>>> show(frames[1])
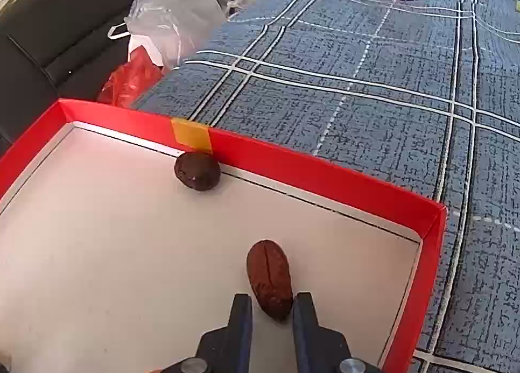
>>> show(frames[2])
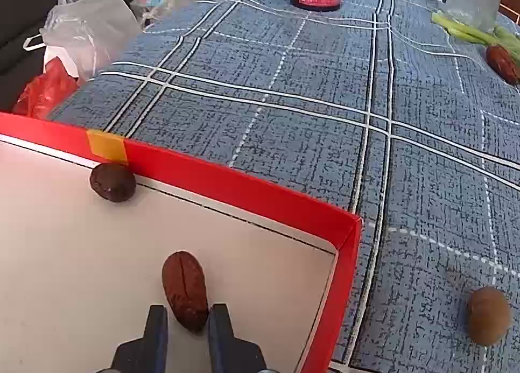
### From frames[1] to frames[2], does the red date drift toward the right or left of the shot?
left

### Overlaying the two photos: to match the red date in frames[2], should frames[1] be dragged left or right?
left

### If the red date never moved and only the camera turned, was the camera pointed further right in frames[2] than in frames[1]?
yes

